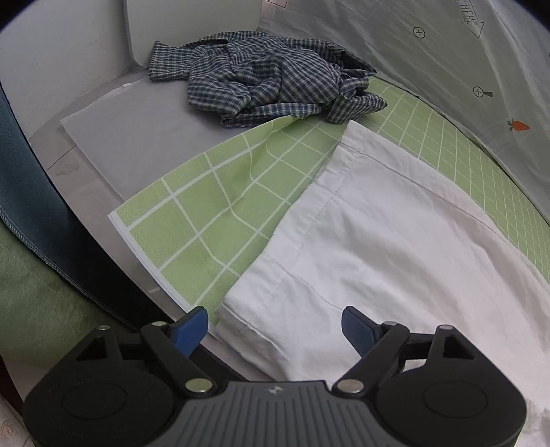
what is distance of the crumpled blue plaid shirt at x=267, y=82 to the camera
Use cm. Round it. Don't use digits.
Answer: twenty-nine centimetres
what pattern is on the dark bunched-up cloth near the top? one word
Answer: plaid
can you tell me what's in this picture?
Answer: a big white cloth is spread over a green surface with pale grid lines, with a crumpled dark plaid cloth behind it and a black gripper in front.
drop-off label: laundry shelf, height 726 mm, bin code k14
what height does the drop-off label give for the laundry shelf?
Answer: the label gives a height of 726 mm.
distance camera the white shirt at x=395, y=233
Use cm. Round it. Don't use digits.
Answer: twenty-four centimetres
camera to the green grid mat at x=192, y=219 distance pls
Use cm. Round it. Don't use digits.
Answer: twenty centimetres
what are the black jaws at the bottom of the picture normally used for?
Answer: they're used for gripping and picking things up.
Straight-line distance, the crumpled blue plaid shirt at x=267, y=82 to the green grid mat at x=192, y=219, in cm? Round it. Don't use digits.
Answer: twenty-two centimetres
